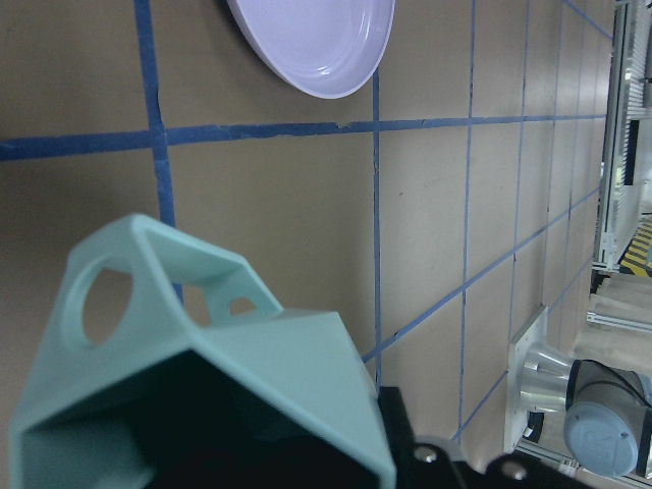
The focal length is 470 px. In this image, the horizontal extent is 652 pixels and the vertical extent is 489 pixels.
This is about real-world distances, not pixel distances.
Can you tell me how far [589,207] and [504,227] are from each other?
837 millimetres

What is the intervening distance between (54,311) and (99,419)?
3.0 cm

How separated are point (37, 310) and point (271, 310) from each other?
14.2 centimetres

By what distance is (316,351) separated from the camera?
13.2 cm

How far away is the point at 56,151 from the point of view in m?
0.239

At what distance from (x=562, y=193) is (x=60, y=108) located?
3.868 feet

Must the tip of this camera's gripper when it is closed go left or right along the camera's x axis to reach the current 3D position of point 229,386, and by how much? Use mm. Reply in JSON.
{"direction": "left", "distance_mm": 39}

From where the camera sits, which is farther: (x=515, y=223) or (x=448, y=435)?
(x=515, y=223)

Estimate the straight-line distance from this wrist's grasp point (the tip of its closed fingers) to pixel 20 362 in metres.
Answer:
0.185

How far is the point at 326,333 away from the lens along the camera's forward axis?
0.490ft

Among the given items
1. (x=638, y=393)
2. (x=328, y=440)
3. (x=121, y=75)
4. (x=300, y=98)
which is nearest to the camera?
(x=328, y=440)

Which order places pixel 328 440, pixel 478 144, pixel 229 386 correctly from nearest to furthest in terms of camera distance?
pixel 328 440
pixel 229 386
pixel 478 144

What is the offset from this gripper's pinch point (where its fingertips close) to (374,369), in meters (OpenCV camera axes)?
(0.038, 0.079, 0.364)

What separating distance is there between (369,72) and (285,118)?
0.293 ft

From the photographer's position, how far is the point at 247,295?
0.179 meters

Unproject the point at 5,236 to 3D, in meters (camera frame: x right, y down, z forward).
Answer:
(-0.155, -0.005, 0.225)

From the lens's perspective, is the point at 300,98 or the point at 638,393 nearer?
the point at 300,98

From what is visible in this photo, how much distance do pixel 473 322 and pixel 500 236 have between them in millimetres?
167

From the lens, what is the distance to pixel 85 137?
0.249 meters

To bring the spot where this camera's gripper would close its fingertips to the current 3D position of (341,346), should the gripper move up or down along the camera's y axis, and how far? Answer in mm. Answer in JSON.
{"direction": "up", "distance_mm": 26}

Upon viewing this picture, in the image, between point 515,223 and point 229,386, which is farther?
point 515,223

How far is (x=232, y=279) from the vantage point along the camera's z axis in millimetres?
178

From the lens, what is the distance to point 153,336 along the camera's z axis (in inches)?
3.82

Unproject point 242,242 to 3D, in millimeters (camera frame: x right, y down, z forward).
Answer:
(-63, -3, 348)

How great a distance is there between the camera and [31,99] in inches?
8.90

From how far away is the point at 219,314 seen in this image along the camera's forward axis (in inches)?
7.24

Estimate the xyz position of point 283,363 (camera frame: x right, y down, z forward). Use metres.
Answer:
(-0.011, 0.028, 0.113)
